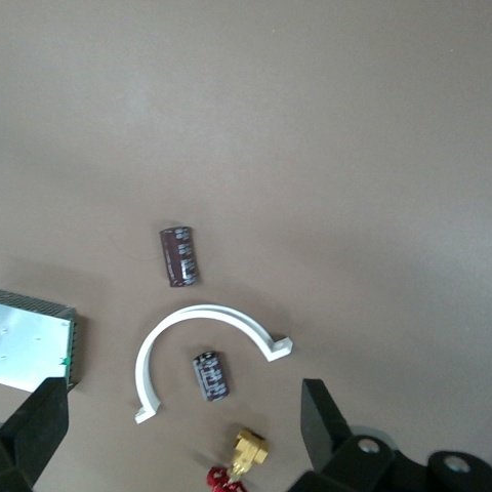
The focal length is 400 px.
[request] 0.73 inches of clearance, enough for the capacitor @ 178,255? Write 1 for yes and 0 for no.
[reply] 0
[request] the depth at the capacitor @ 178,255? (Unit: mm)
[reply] Looks like 412 millimeters.
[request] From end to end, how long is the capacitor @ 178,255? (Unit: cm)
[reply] close to 6.3 centimeters
